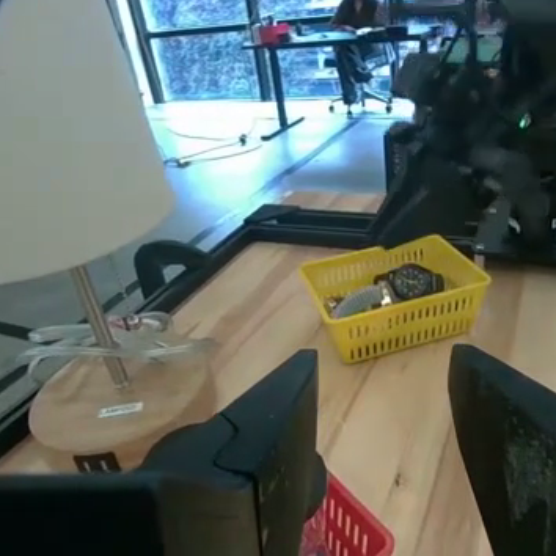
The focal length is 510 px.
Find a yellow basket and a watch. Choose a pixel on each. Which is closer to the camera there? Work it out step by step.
Yellow basket: at (404, 325), depth ≈ 44.1 cm
Watch: at (413, 281), depth ≈ 49.7 cm
Compare the depths: 44.1 < 49.7
Closer: yellow basket
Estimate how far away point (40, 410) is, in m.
0.39
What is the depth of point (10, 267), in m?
0.27
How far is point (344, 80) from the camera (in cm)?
423.0
